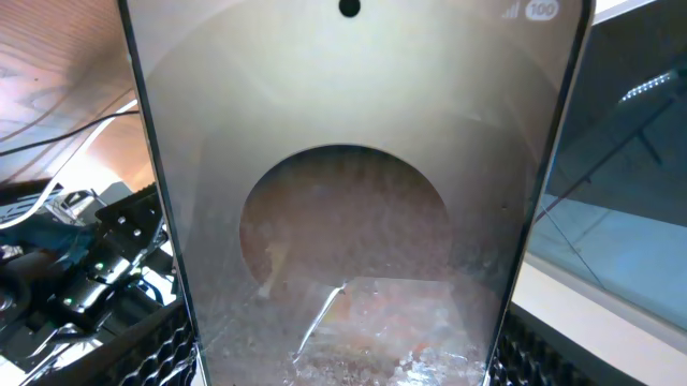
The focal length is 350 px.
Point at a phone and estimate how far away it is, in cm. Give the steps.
Location: (344, 161)
Opposite edges: (160, 193), (539, 193)
Span in pixels = 539 − 160 = 379 px
True span ≈ 8.2 cm
Depth = focal length × true span / span in pixels = 350 × 8.2 / 379 = 7.6 cm
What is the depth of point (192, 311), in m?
0.09
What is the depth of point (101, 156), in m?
0.64
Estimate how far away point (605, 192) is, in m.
1.95
